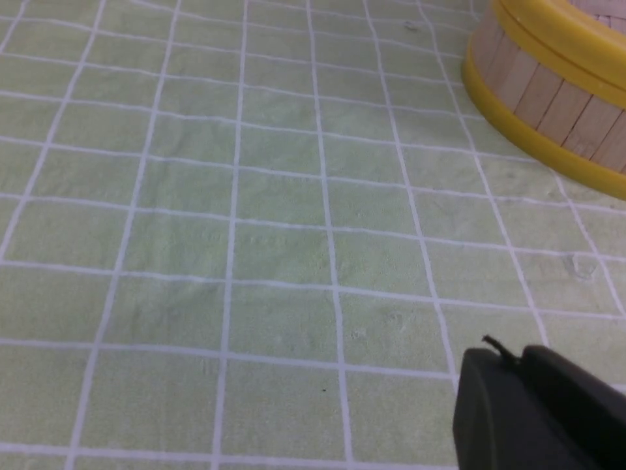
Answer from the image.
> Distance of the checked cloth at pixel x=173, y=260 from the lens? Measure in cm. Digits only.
25.6
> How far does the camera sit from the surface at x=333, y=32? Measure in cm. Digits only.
43.5
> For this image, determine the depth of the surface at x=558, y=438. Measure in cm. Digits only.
8.9
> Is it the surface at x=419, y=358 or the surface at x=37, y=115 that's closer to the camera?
surface at x=419, y=358
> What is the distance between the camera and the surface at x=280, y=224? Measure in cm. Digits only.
28.6
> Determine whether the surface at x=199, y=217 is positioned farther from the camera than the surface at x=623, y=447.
yep
